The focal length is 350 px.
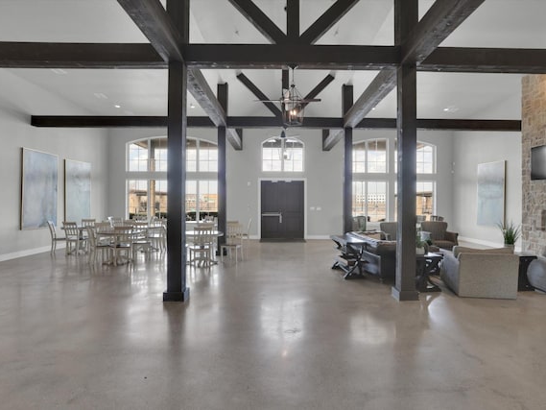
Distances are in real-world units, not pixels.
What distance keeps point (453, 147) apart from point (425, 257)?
902 centimetres

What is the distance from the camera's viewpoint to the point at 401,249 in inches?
174

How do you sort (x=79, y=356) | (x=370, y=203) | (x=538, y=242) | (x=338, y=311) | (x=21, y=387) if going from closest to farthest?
(x=21, y=387), (x=79, y=356), (x=338, y=311), (x=538, y=242), (x=370, y=203)

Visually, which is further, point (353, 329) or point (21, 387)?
point (353, 329)

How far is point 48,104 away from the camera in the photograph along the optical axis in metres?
8.92

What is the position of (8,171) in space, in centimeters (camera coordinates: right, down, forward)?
(-574, -73, 773)

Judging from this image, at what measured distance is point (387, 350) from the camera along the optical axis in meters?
2.90

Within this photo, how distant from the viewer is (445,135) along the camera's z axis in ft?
40.3

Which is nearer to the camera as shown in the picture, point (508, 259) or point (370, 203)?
point (508, 259)

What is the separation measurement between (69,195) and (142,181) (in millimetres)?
2745

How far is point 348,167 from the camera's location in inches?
306

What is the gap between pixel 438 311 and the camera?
3.95 m

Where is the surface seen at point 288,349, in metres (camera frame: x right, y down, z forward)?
(0.13, 1.23, 2.93)

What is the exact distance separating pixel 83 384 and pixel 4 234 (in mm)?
6926

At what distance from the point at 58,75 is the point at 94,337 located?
676cm

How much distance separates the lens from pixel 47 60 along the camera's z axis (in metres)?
4.23

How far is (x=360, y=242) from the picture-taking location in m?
5.73

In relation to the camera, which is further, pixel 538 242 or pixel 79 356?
pixel 538 242

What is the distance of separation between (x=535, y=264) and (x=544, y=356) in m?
2.69

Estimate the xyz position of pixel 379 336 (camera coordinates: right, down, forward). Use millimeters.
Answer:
(1002, 1235, 3216)

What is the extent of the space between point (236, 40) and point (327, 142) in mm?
4164

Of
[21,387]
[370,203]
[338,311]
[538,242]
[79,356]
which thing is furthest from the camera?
[370,203]

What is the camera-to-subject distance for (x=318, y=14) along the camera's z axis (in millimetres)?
6628
